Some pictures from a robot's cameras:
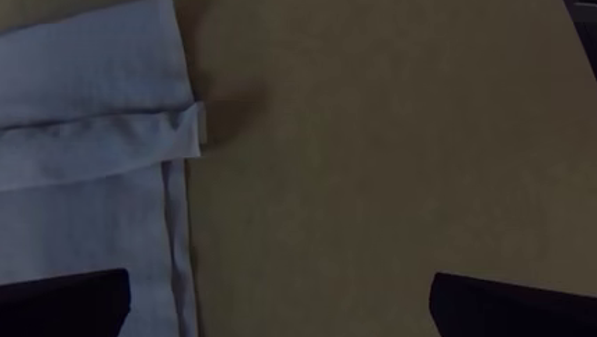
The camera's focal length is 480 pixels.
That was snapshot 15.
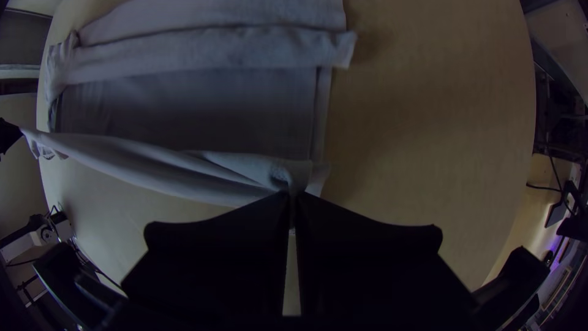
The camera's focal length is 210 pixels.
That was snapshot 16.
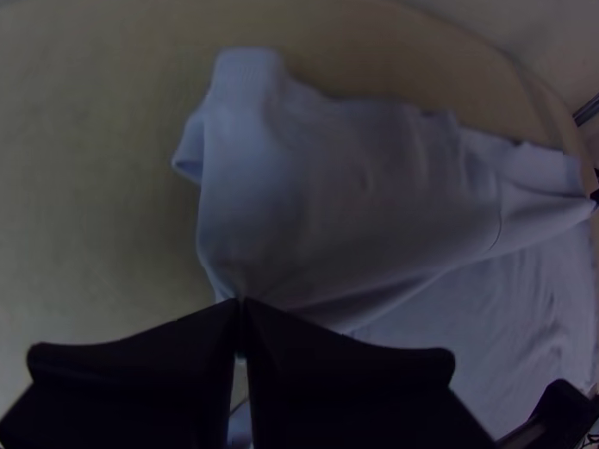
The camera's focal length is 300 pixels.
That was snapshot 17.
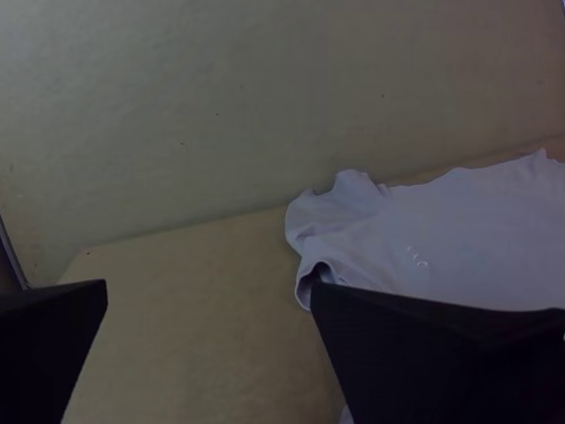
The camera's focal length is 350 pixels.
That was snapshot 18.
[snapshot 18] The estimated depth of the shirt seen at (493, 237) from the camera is 360 millimeters.
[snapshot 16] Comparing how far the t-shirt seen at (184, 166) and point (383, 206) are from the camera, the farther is point (383, 206).
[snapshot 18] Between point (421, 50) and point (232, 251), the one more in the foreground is point (232, 251).
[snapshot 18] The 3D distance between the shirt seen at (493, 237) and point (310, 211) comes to 270 millimeters.
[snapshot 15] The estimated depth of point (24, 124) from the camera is 277 millimeters.
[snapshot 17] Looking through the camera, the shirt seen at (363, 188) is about 164 millimeters away.
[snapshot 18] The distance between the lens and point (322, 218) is 492 millimeters.
